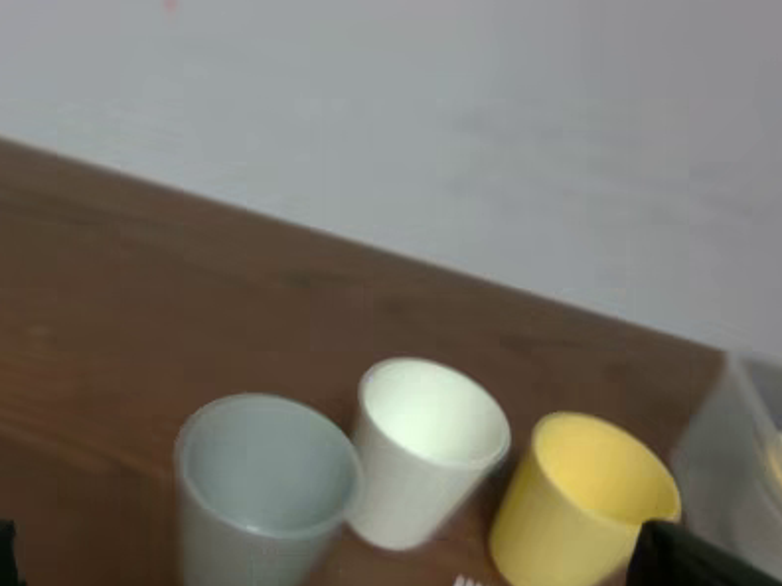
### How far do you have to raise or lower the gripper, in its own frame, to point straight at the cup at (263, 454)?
0.122 metres down.

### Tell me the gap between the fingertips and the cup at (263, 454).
0.223 metres.

